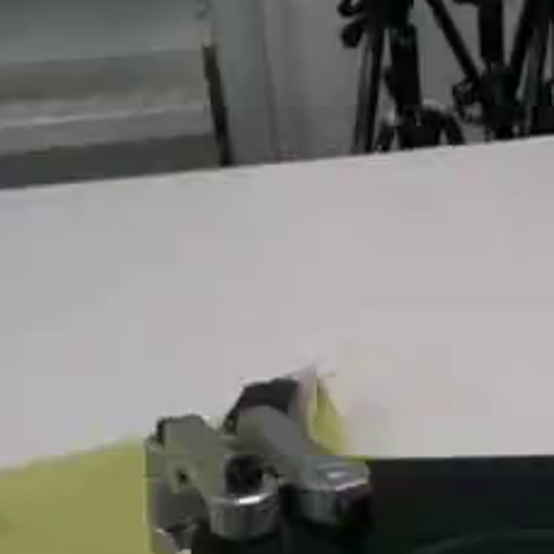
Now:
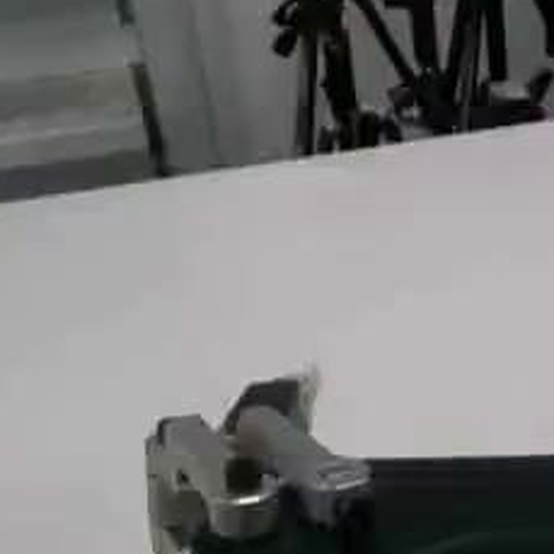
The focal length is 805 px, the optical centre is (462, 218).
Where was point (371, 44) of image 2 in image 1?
[437, 39]
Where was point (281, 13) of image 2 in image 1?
[347, 4]
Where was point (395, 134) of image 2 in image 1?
[455, 132]
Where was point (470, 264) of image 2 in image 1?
[545, 272]
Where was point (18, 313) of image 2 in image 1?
[90, 293]
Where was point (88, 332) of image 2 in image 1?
[160, 317]
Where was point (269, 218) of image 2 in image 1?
[339, 212]
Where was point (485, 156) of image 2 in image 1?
out of view
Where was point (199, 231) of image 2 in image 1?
[269, 220]
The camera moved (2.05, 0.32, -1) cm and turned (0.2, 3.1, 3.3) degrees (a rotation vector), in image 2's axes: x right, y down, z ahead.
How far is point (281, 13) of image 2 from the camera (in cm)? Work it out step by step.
Same point in image 1: (347, 4)
Lens distortion: small
Corrected for the turn = (347, 4) rotated by (-0.2, -3.1, -3.3) degrees = (290, 13)
Shift in x = 290 - 281 = 9 px, too small to triangulate
Estimated depth ≈ 139.8 cm
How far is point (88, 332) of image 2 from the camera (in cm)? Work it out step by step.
Same point in image 1: (160, 317)
Lens distortion: small
Corrected for the turn = (160, 317) rotated by (-0.2, -3.1, -3.3) degrees = (116, 341)
Shift in x = 116 - 88 = 28 px
Pixels from centre = 116 - 462 = -346 px
Depth = (focal length * move right - pixels from centre * move ahead) / shift = (805 * 2.05 - (-346) * (-1)) / 28 = (1650.25 - 346) / 28 = 1304.25 / 28 = 46.6 cm
